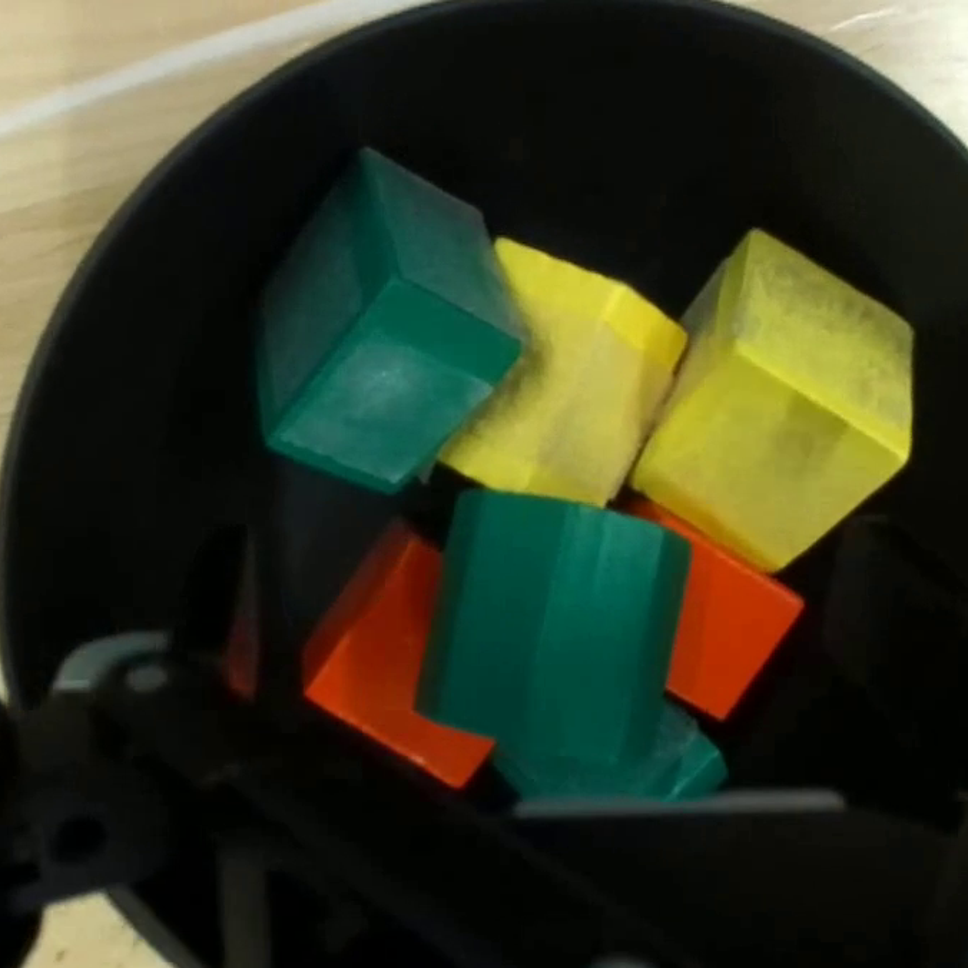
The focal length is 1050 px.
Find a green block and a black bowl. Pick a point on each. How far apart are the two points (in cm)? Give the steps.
Green block: at (388, 317), depth: about 15.2 cm
Black bowl: at (643, 126), depth: about 17.2 cm
Offset in the image plane: about 5.4 cm
Depth offset = 17.2 - 15.2 = 2.0 cm
Total distance = sqrt(offset in the image plane^2 + depth offset^2) = sqrt(5.4^2 + 2.0^2) = 5.8 cm
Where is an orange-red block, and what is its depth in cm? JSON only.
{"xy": [363, 656], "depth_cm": 19.0}
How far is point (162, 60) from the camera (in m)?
0.199
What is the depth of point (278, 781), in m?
0.090
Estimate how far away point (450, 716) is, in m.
0.169
